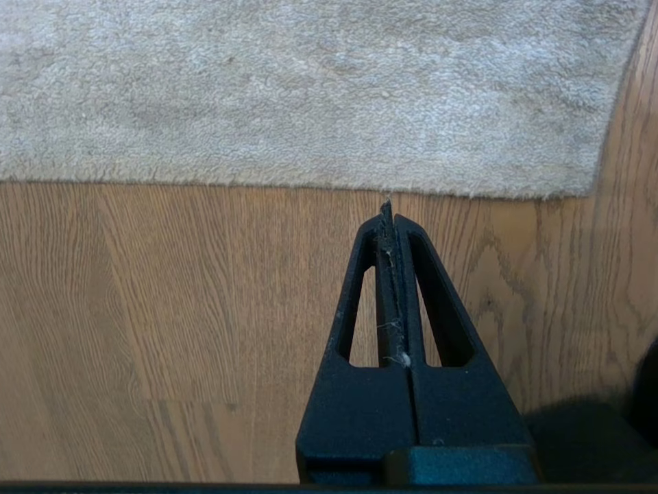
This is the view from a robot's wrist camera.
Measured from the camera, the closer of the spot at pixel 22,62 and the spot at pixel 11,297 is the spot at pixel 22,62.
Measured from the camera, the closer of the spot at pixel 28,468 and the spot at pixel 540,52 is the spot at pixel 540,52.
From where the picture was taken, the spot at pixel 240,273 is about 18.9 in away.
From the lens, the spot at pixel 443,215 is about 17.2 in away.
